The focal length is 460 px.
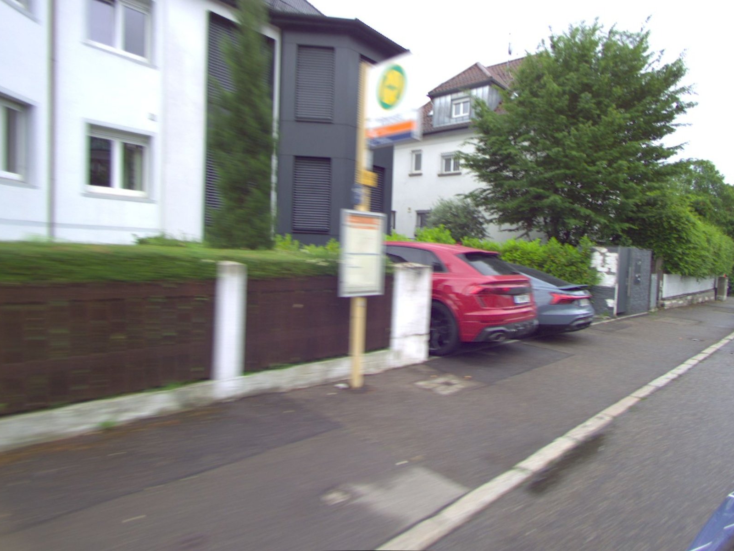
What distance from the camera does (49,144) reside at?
9.36m

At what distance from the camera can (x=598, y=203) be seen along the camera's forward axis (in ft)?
46.7

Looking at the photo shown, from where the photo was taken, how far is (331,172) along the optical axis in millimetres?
13468

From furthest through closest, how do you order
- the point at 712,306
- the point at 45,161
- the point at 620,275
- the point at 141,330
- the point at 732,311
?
the point at 712,306
the point at 732,311
the point at 620,275
the point at 45,161
the point at 141,330

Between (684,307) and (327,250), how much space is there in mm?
16043

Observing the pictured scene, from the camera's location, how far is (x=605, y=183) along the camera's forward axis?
1338cm

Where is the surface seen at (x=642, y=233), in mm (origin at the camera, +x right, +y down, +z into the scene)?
(9923, -1446, 16161)

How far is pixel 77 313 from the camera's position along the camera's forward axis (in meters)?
3.45

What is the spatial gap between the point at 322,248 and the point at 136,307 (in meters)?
2.05

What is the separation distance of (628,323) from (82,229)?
42.5ft

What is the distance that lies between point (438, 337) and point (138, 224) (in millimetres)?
7885

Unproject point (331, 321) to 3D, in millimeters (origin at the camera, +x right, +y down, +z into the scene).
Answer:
(-396, 499, 5141)

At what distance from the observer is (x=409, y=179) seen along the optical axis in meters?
24.6

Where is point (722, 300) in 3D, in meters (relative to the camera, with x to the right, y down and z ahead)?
(16.49, 1.10, 20.75)

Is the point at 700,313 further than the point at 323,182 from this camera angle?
Yes

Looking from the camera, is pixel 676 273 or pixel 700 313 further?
pixel 676 273

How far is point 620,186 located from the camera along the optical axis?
14194 millimetres

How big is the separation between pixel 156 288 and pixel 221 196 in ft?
7.37

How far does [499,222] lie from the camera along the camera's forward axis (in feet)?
60.8

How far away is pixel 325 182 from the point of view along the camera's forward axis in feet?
44.1

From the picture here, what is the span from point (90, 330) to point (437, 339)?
475 centimetres

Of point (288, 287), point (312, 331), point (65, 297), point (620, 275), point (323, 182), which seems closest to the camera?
point (65, 297)

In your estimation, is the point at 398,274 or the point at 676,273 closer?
the point at 398,274
